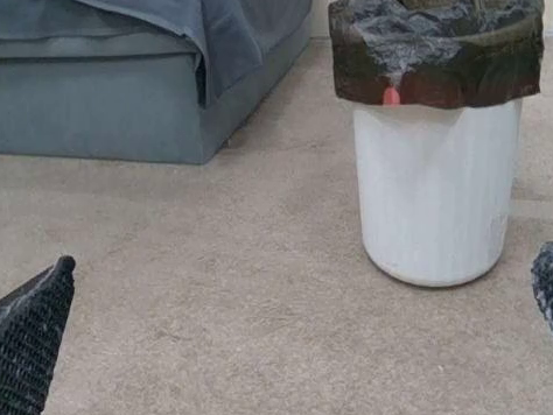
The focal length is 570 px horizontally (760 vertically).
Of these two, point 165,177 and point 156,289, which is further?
point 165,177

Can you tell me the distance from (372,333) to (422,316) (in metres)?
0.069

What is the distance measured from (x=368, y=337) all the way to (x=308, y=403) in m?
0.117

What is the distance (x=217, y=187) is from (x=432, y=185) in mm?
450

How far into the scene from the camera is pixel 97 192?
1065mm

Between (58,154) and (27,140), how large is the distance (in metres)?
0.079

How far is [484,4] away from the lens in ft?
2.565

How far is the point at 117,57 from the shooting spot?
3.559ft

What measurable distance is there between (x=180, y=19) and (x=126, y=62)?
155mm

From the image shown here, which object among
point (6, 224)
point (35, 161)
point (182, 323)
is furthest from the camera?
point (35, 161)

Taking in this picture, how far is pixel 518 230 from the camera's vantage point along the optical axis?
2.814ft

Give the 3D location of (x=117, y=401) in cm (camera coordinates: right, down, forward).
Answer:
(-18.6, 17.0, 65.1)

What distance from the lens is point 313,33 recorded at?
1.750 meters

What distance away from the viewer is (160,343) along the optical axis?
72.4 cm

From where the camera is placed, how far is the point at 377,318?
729mm

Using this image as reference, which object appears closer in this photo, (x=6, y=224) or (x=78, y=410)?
(x=78, y=410)

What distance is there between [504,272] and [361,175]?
8.60 inches

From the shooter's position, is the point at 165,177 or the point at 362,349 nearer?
the point at 362,349

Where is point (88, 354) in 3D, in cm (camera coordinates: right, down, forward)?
(-24.1, 14.2, 71.4)

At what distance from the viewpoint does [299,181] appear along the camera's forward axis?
103.7 cm

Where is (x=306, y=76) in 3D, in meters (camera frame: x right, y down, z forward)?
(0.074, -0.252, 1.482)

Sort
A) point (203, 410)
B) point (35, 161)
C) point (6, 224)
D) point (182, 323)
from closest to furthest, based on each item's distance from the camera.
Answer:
point (203, 410) < point (182, 323) < point (6, 224) < point (35, 161)

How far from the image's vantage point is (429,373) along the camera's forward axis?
0.650m
